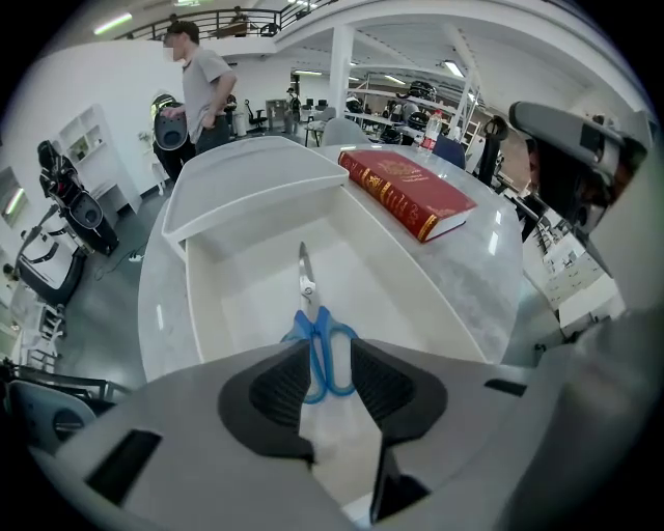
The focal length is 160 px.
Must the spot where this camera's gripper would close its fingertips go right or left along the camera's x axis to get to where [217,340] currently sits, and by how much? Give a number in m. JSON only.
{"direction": "left", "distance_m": 0.094}

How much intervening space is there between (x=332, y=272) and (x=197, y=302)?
128mm

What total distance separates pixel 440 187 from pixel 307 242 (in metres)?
0.285

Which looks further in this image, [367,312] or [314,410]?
[367,312]

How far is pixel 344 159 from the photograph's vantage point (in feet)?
1.045

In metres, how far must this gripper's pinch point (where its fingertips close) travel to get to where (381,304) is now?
0.065

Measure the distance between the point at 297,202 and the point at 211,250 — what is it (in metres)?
0.103

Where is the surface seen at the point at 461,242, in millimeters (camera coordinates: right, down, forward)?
(238, -42, 240)

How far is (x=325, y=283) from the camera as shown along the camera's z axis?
164 millimetres

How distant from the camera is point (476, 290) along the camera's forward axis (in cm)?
18.2

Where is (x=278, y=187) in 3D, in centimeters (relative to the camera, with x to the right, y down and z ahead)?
(-4.8, -7.0, 12.9)

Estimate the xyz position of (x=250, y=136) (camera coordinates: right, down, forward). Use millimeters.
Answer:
(-2354, -3715, 3450)

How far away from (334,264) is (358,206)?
2.72 inches

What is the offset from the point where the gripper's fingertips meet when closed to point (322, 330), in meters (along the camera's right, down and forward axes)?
(-0.017, 0.002, 0.017)

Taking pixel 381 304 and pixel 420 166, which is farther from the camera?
pixel 420 166

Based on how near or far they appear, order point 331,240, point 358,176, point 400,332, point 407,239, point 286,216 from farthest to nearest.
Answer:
point 358,176, point 407,239, point 331,240, point 286,216, point 400,332

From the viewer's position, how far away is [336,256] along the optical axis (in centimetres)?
18.5

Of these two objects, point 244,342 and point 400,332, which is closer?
point 244,342

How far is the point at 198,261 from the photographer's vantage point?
0.364ft

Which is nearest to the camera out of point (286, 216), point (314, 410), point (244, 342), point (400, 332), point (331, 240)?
point (314, 410)

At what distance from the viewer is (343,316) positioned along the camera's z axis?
14.5cm

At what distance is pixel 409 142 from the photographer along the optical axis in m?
2.210

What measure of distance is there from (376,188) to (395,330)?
0.792ft

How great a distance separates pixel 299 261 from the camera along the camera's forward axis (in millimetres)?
174

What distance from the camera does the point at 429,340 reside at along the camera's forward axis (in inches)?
5.13

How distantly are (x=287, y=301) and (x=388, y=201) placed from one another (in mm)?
229

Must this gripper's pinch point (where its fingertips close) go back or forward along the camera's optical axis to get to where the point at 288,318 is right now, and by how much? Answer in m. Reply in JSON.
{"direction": "forward", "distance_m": 0.030}
